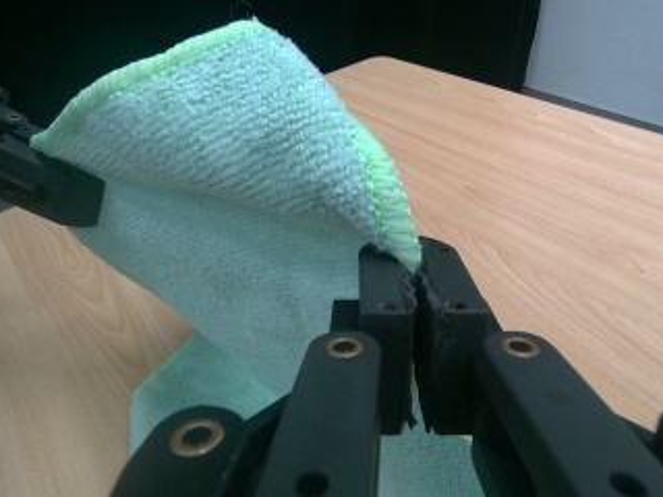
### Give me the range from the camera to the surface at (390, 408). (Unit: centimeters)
8.0 cm.

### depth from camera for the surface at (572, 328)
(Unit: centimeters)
26.8 cm.

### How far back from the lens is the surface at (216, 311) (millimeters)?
181 mm.

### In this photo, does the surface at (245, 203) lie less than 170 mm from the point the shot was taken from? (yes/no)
Yes.

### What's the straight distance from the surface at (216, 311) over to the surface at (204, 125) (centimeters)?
8.9 cm.

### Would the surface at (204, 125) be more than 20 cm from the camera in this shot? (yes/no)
No.

